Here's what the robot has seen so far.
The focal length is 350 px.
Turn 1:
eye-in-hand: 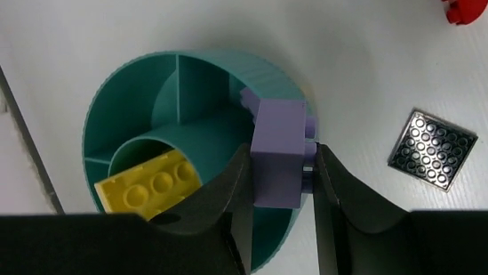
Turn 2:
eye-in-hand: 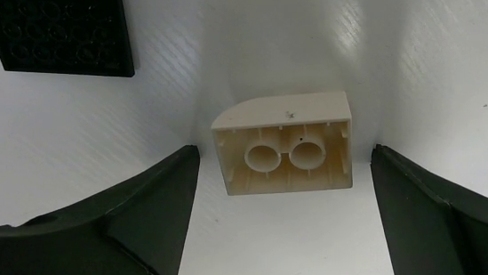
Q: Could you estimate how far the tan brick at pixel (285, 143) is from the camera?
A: approx. 12.7 centimetres
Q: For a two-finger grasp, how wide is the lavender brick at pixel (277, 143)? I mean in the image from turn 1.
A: approx. 1.9 centimetres
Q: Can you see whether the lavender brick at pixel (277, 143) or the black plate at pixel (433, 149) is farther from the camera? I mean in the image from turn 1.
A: the black plate
